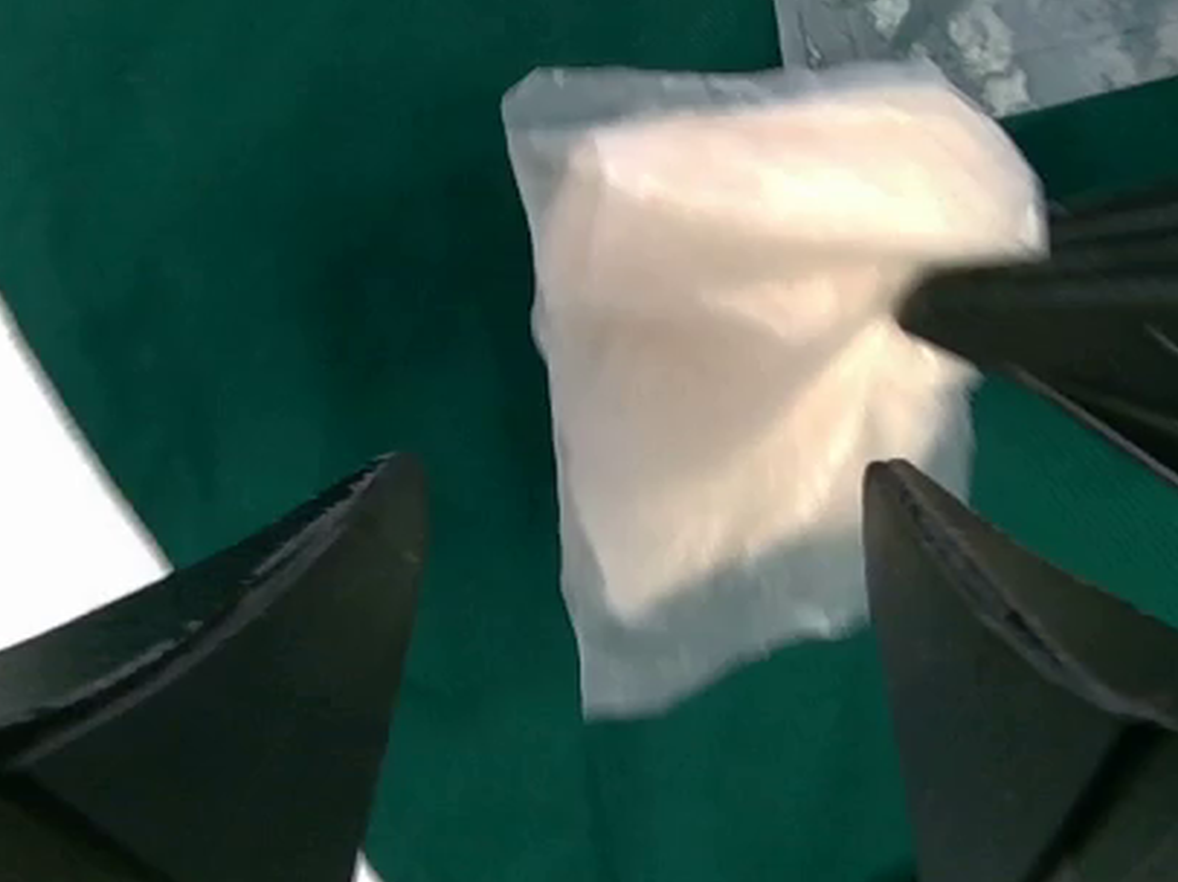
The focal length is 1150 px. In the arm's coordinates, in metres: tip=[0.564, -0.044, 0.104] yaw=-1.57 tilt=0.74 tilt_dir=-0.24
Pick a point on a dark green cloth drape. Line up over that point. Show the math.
Dark green cloth drape: at (190, 24)
Where the gripper would land: (614, 428)
Error right in the image ≈ -0.067 m
Error up in the image ≈ 0.064 m
Image right, in the arm's axes = (cos(yaw), sin(yaw)) = (cos(-1.57), sin(-1.57)) = (0.001, -1.000)
Image up, in the arm's axes = (-sin(yaw), cos(yaw)) = (1.000, 0.001)
Move = error right × image right + error up × image up = -0.067 × (0.001, -1.000) + 0.064 × (1.000, 0.001) = (0.064, 0.067) m
Target = tip + move = (0.564, -0.044) + (0.064, 0.067) = (0.628, 0.023) m
Distance to move = √(0.064² + 0.067²) = 0.093 m
Already lined up (within 0.02 m)? 0.093 ≥ 0.02, so no
